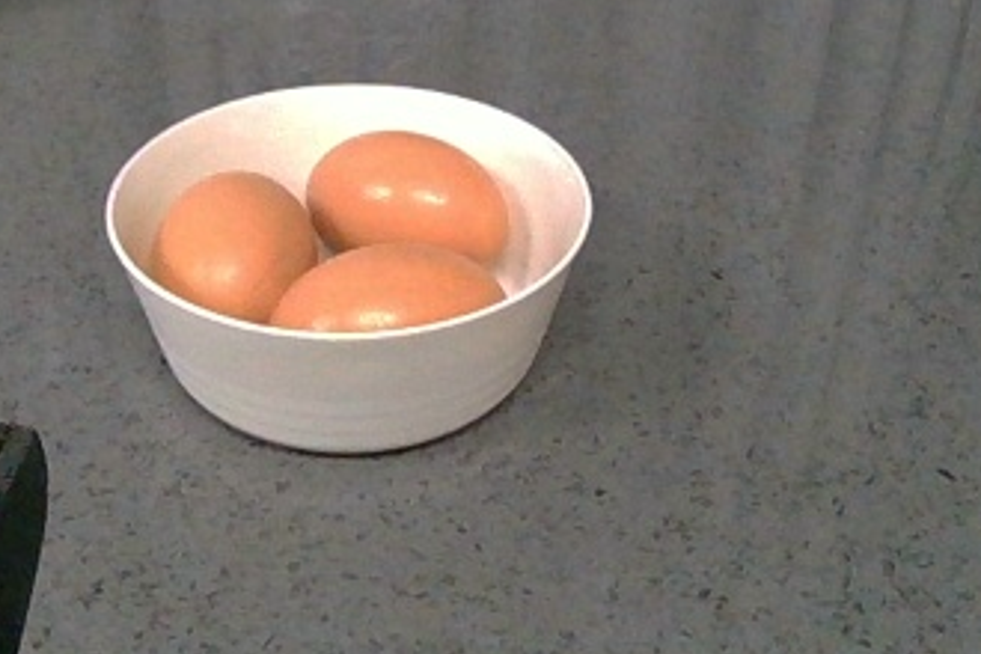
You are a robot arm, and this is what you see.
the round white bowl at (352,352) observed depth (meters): 0.248
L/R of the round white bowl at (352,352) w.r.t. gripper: left
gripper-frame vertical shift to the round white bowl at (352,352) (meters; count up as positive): -0.082
